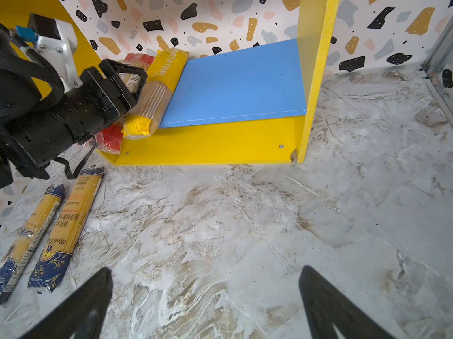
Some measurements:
I need to line up with the blue board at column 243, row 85. How far sideways (inches)? For the blue board: 3.0 in to the right.
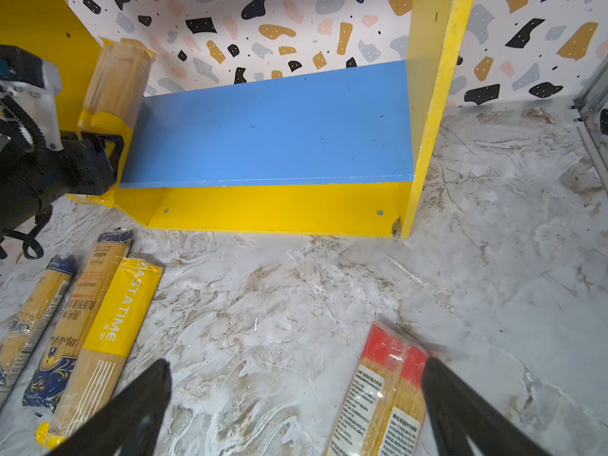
I need to line up with the blue board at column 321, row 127. How far sideways (inches)? For the blue board: 1.5 in to the right.
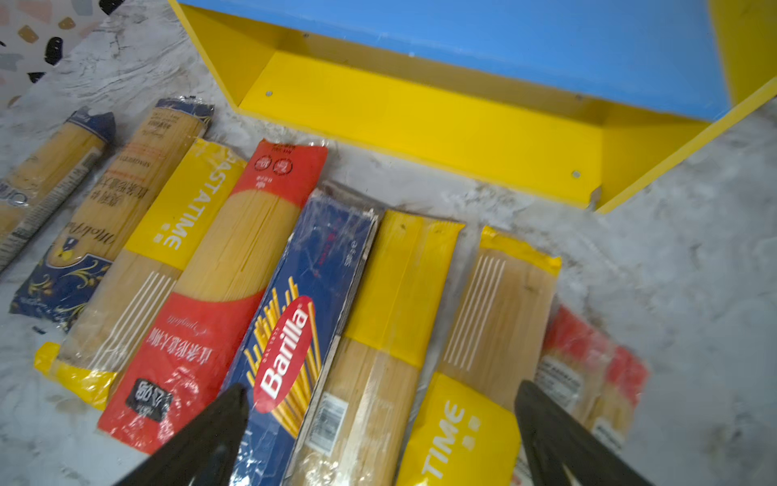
I need to line up with the blue-tipped spaghetti packet at column 281, row 361. How far sideways (inches)? For the blue-tipped spaghetti packet at column 281, row 361: 3.1 in to the left.
